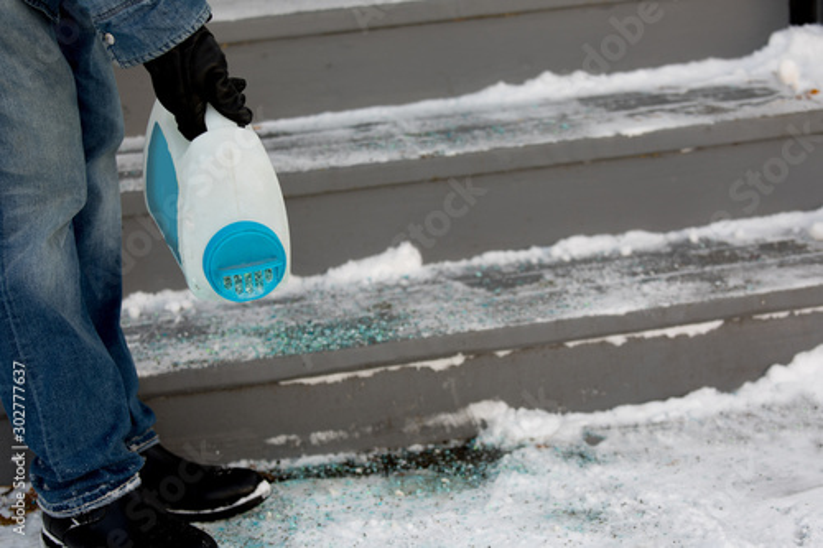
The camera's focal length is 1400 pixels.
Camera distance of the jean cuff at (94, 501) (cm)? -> 184.7 centimetres
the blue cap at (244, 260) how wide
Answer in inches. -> 3.9 inches
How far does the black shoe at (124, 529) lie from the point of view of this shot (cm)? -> 186.0 centimetres
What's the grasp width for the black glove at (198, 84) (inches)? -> 3.7 inches
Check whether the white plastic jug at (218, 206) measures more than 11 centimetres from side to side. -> yep
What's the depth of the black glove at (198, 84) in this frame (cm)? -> 175.4 centimetres
